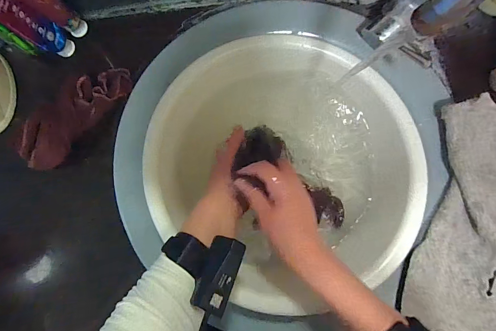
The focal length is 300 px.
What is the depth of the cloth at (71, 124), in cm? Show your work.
Edges: (124, 68), (29, 167)
Physical span ≈ 20.7 cm
Apparent span = √((124 − 29)² + (167 − 68)²) = 137 px
Depth = focal length × physical span / apparent span = 300 × 20.7 / 137 = 45.3 cm
